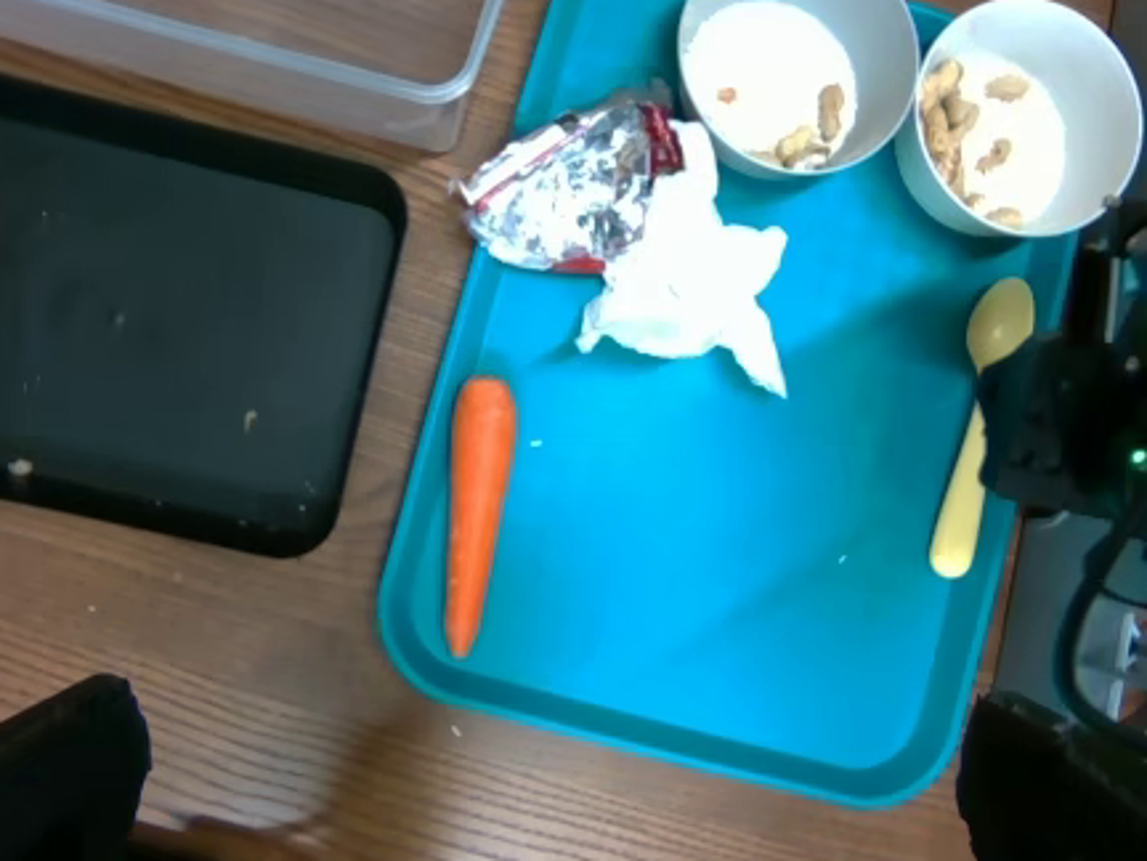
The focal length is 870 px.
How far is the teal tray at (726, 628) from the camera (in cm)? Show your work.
Real size ≈ 30.6 cm
Opposite edges: (441, 367), (1014, 516)
Size in the image = √((1014 - 441)² + (516 - 367)²) = 592 px
Distance from the camera = focal length · real size / size in the image = 870 · 30.6 / 592 = 45.0 cm
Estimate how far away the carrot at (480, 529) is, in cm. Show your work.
Real size ≈ 12.6 cm
Opposite edges: (477, 637), (486, 379)
Size in the image = √((486 - 477)² + (637 - 379)²) = 258 px
Distance from the camera = focal length · real size / size in the image = 870 · 12.6 / 258 = 42.5 cm
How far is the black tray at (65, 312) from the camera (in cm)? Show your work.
Real size ≈ 19.7 cm
Opposite edges: (19, 500), (114, 105)
Size in the image = √((114 - 19)² + (500 - 105)²) = 406 px
Distance from the camera = focal length · real size / size in the image = 870 · 19.7 / 406 = 42.2 cm
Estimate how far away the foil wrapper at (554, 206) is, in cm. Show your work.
Real size ≈ 10.3 cm
Opposite edges: (482, 243), (677, 146)
Size in the image = √((677 - 482)² + (243 - 146)²) = 218 px
Distance from the camera = focal length · real size / size in the image = 870 · 10.3 / 218 = 41.1 cm
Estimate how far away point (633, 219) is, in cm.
41.5
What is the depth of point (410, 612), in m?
0.425
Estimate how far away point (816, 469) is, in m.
0.449
